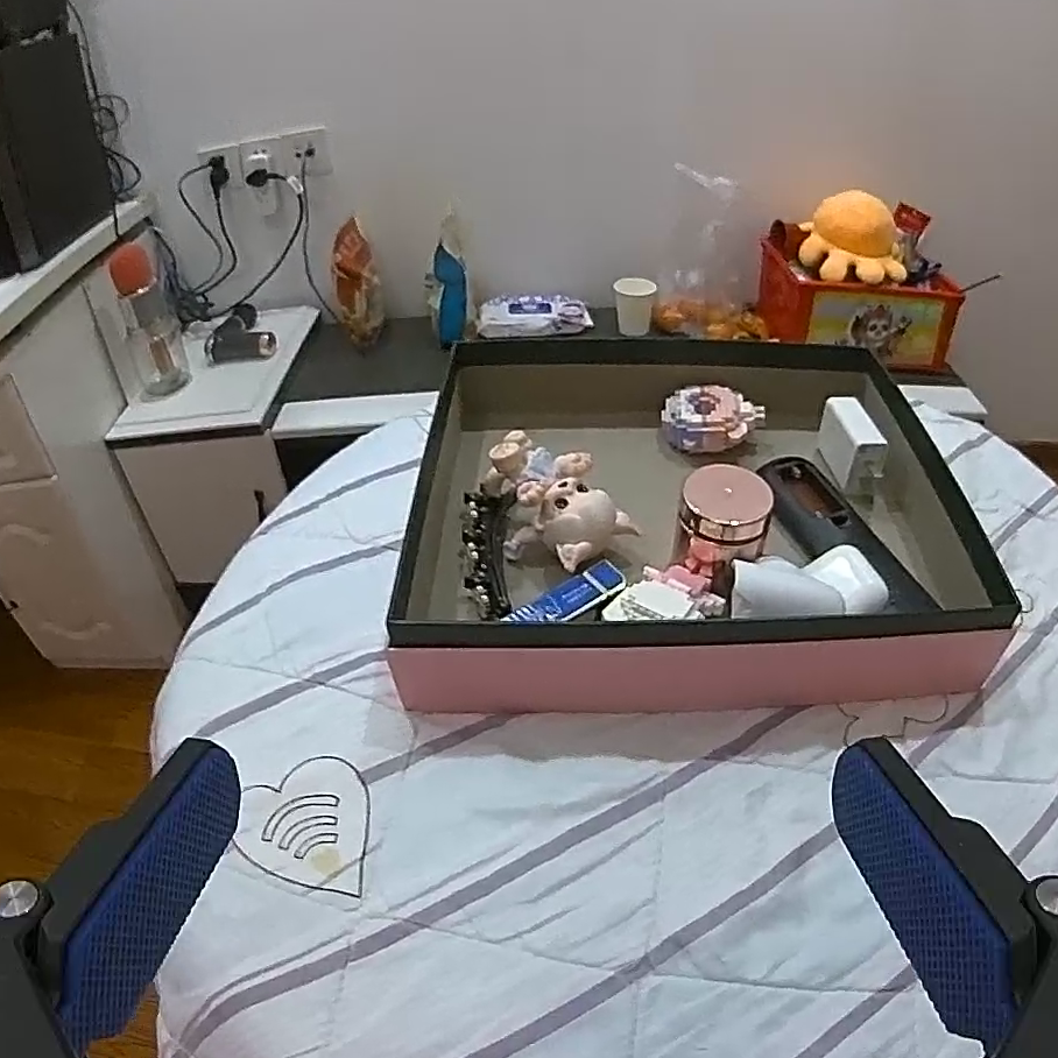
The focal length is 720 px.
What is the 3D position of the white cup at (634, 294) relative to the camera, given as x, y, z in inches with axes x right, y down, z forward? Answer: (6.9, -16.3, 45.8)
What is the position of the rose-gold jar expressed in the camera frame? Axes: x right, y down, z forward. Answer in inches. Answer: (3.5, -0.4, 12.7)
